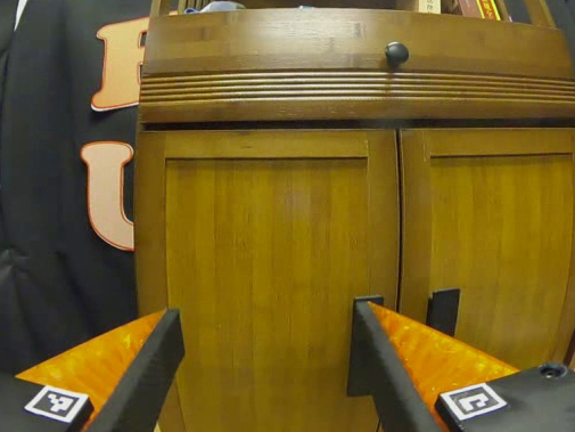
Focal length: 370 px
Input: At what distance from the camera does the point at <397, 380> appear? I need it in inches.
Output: 4.0 inches
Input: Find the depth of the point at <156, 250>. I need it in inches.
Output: 14.5 inches
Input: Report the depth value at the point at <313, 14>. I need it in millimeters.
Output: 359 millimeters
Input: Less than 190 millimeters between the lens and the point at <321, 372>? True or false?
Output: false
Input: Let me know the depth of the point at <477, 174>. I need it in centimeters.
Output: 37.4 centimeters
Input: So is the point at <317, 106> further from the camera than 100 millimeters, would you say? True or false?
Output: true
